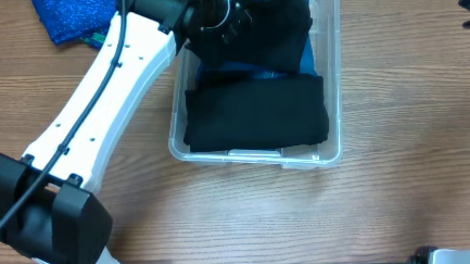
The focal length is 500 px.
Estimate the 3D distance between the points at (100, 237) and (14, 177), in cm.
10.7
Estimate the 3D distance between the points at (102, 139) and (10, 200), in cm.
9.0
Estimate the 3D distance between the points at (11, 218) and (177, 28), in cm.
23.4
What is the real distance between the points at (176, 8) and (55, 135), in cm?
17.0
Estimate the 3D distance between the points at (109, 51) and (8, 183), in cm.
14.8
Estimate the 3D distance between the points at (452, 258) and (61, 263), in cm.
47.1
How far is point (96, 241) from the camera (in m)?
0.467
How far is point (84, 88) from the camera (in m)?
0.460
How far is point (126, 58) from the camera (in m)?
0.475
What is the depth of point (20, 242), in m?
0.457
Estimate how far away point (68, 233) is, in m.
0.417
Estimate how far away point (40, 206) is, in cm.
46.4
